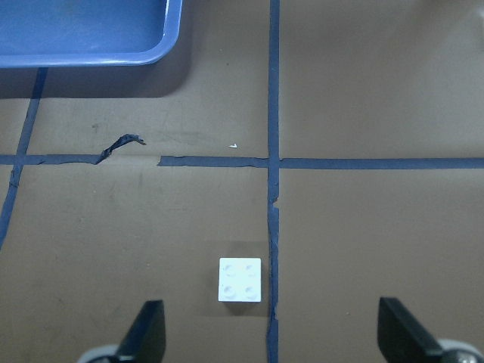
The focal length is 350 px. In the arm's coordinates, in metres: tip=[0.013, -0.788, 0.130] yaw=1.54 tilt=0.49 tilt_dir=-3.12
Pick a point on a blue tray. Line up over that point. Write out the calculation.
Blue tray: pixel (44, 33)
Spot straight below the gripper: (264, 314)
Gap right in the picture ≈ -0.227 m
Gap up in the picture ≈ 0.286 m
Picture right, in the arm's axes = (cos(yaw), sin(yaw)) = (cos(1.54), sin(1.54)) = (0.031, 1.000)
Picture up, in the arm's axes = (-sin(yaw), cos(yaw)) = (-1.000, 0.031)
Move = gap right · picture right + gap up · picture up = -0.227 · (0.031, 1.000) + 0.286 · (-1.000, 0.031) = (-0.293, -0.218) m
Goal = tip + move = (0.013, -0.788) + (-0.293, -0.218) = (-0.280, -1.006) m
Length of the move = √((-0.293)² + (-0.218)²) = 0.365 m
Lined up to begin with (within 0.02 m)? 0.365 ≥ 0.02, so no
